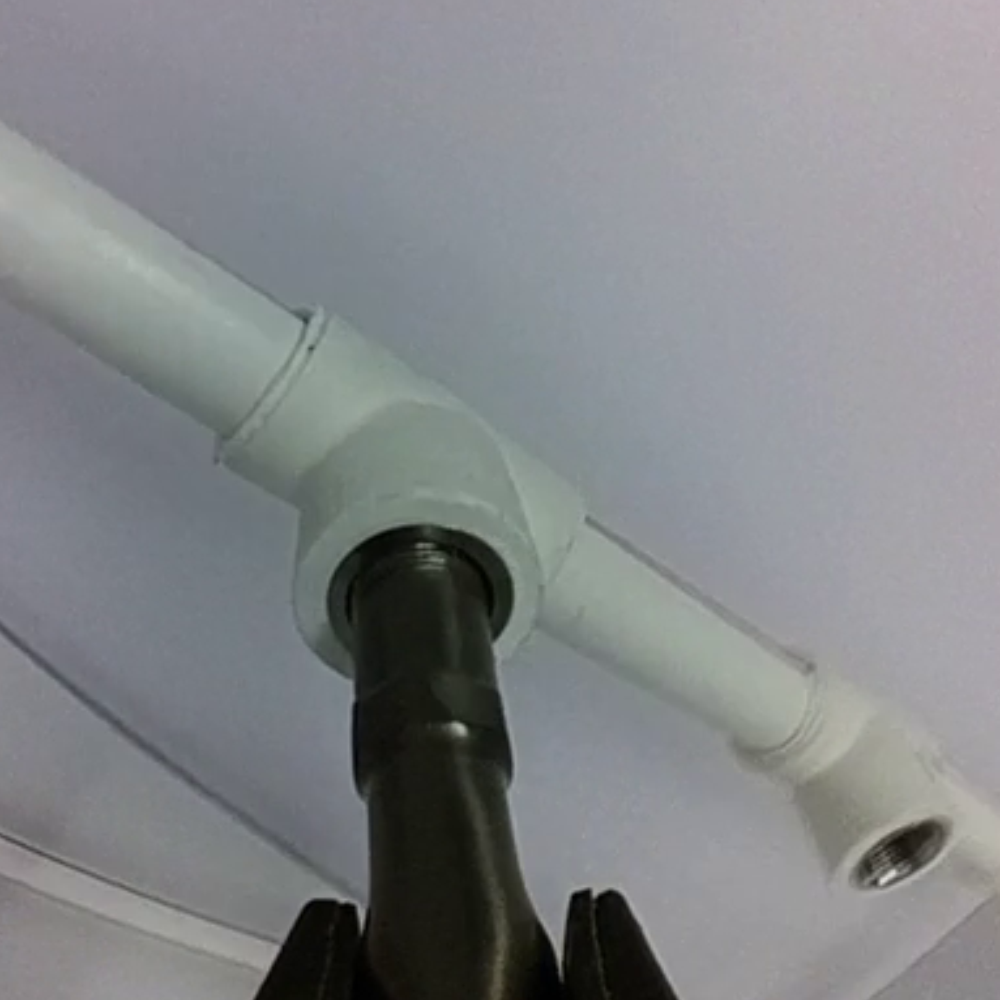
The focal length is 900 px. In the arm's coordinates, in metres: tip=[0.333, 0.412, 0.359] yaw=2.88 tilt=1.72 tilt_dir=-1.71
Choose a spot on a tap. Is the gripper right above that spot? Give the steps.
Tap: pixel (432, 742)
Going straight down, the gripper lands: below the image
Error right in the image ~ -0.017 m
Error up in the image ~ 0.007 m
Image right, in the arm's axes = (cos(yaw), sin(yaw)) = (cos(2.88), sin(2.88)) = (-0.966, 0.259)
Image up, in the arm's axes = (-sin(yaw), cos(yaw)) = (-0.259, -0.966)
Move = error right * image right + error up * image up = -0.017 * (-0.966, 0.259) + 0.007 * (-0.259, -0.966) = (0.015, -0.011) m
New position = tip + move = (0.333, 0.412) + (0.015, -0.011) = (0.348, 0.401) m
Distance to move = sqrt(0.015**2 + (-0.011)**2) = 0.019 m
Lined up (within 0.02 m)? 0.019 < 0.02, so yes
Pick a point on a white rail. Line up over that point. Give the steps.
White rail: pixel (50, 233)
Going straight down, the gripper lands: below the image
Error right in the image ~ -0.103 m
Error up in the image ~ 0.065 m
Image right, in the arm's axes = (cos(yaw), sin(yaw)) = (cos(2.88), sin(2.88)) = (-0.966, 0.259)
Image up, in the arm's axes = (-sin(yaw), cos(yaw)) = (-0.259, -0.966)
Move = error right * image right + error up * image up = -0.103 * (-0.966, 0.259) + 0.065 * (-0.259, -0.966) = (0.083, -0.089) m
New position = tip + move = (0.333, 0.412) + (0.083, -0.089) = (0.416, 0.323) m
Distance to move = sqrt(0.083**2 + (-0.089)**2) = 0.122 m
Already lined up (within 0.02 m)? 0.122 >= 0.02, so no
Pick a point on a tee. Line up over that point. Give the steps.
Tee: pixel (403, 507)
Going straight down, the gripper lands: below the image
Error right in the image ~ -0.030 m
Error up in the image ~ 0.043 m
Image right, in the arm's axes = (cos(yaw), sin(yaw)) = (cos(2.88), sin(2.88)) = (-0.966, 0.259)
Image up, in the arm's axes = (-sin(yaw), cos(yaw)) = (-0.259, -0.966)
Move = error right * image right + error up * image up = -0.030 * (-0.966, 0.259) + 0.043 * (-0.259, -0.966) = (0.018, -0.049) m
New position = tip + move = (0.333, 0.412) + (0.018, -0.049) = (0.351, 0.363) m
Distance to move = sqrt(0.018**2 + (-0.049)**2) = 0.052 m
Already lined up (within 0.02 m)? 0.052 >= 0.02, so no
